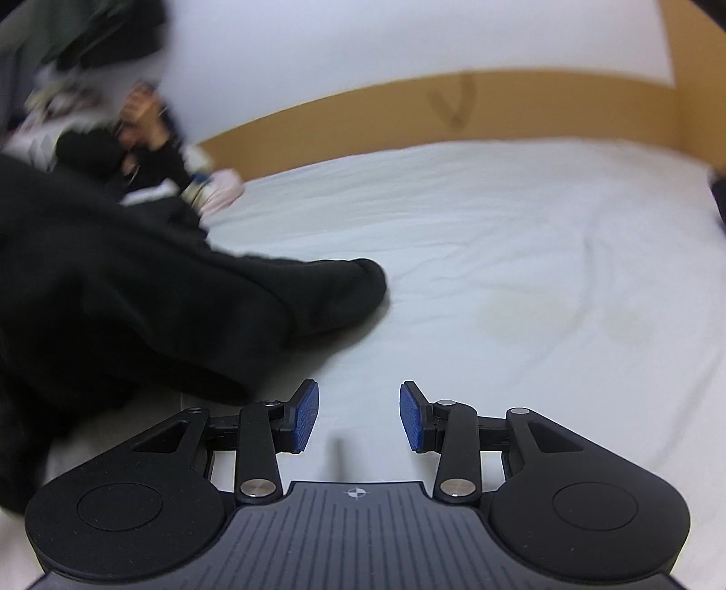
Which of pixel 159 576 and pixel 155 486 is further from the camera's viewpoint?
pixel 155 486

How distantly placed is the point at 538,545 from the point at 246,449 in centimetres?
6.5

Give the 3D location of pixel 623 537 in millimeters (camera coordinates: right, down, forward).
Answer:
(43, 37, 37)

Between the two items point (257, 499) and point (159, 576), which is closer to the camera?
point (159, 576)

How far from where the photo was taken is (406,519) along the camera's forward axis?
0.051m

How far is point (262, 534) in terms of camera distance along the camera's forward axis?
0.150ft

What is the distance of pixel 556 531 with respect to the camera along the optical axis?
0.043m

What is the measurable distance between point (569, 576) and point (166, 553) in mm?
61

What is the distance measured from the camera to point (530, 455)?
0.068 metres

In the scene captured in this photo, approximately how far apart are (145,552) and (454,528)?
51mm

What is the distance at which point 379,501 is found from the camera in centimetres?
5.7

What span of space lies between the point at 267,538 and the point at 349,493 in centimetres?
1.9

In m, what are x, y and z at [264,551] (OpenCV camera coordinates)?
(-0.016, 0.036, 0.042)

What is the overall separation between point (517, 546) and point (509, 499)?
12 millimetres

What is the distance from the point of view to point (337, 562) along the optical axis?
0.041 m

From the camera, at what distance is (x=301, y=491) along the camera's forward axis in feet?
0.193

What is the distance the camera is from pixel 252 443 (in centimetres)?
7.6

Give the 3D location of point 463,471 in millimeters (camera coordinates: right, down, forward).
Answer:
(20, 33, 65)

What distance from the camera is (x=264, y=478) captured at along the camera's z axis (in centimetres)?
6.2

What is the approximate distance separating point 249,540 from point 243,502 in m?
0.012
